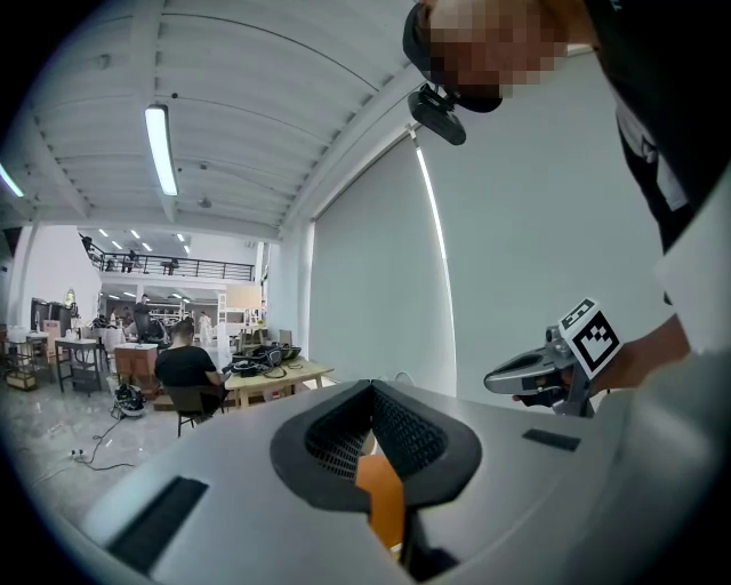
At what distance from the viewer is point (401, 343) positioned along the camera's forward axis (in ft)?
3.60

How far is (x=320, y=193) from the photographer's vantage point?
184.9 cm

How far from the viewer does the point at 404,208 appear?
1110mm

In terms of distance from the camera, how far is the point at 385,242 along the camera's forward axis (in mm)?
1242

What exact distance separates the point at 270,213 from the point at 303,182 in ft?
3.04

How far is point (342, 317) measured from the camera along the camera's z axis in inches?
63.35

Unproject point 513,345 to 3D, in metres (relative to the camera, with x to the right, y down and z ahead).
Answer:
(0.641, 0.232, 0.617)

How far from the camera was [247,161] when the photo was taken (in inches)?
55.45

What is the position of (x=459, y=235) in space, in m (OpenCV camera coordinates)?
(0.484, -0.306, 0.832)

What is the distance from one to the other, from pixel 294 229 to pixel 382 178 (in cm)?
164.4

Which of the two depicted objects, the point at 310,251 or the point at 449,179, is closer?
the point at 449,179

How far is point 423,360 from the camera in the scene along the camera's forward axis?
0.97 m

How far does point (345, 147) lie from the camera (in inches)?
52.39

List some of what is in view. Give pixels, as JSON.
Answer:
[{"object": "seated person", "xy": [183, 369]}]

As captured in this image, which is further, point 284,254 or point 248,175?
point 284,254

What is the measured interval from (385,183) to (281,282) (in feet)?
7.30

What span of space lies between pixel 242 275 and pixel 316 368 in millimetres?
4711
